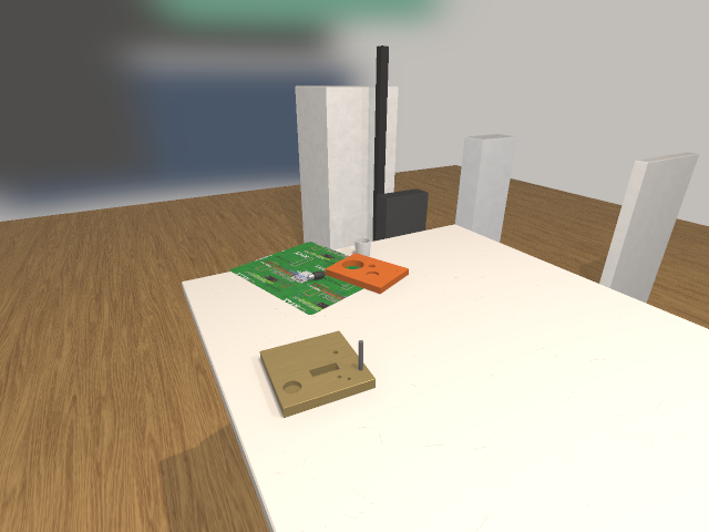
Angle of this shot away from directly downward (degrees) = 65
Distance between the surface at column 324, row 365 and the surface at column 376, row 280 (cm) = 29
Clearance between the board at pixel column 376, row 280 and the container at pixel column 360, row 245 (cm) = 1
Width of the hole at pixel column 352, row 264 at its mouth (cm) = 5
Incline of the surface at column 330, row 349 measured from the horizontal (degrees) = 2
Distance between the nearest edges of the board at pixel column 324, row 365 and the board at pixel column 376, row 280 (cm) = 17
